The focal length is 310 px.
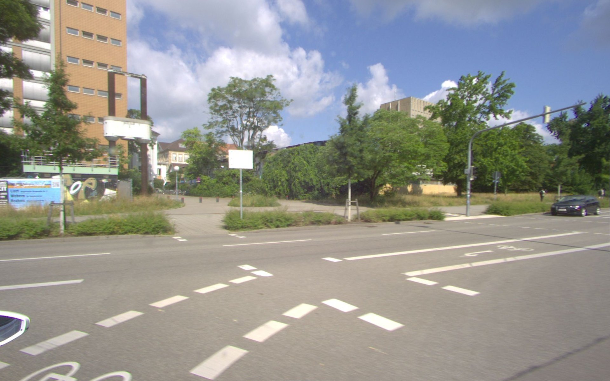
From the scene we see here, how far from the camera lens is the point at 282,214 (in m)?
14.2

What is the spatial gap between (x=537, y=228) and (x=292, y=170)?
79.1 ft

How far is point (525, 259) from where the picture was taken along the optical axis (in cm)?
742

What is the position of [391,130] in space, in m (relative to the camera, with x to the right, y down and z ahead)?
(6.59, -4.82, 23.93)

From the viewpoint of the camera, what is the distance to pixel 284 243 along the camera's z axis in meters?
9.88

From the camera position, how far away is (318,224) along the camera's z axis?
14869 mm

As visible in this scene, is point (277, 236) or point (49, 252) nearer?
point (49, 252)

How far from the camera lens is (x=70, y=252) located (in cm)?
841

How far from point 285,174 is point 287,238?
84.8 feet

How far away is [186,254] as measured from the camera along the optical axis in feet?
26.7

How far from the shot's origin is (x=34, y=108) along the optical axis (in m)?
10.6

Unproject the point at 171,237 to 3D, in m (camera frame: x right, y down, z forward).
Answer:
(-4.84, 1.44, 11.29)

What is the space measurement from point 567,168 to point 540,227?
15.1 meters

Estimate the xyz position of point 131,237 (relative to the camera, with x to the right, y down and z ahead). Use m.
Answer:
(-6.24, 1.43, 11.19)

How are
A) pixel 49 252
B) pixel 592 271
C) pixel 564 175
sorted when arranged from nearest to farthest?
pixel 592 271 < pixel 49 252 < pixel 564 175

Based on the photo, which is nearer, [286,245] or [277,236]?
[286,245]

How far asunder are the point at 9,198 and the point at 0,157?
363 inches

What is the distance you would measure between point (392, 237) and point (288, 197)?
83.8ft

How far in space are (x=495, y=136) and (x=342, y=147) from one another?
24.8 m

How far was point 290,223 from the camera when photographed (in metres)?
14.5

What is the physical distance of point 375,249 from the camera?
8.94 metres

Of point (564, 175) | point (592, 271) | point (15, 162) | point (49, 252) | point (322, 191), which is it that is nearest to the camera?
point (592, 271)

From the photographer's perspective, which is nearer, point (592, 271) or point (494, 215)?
point (592, 271)
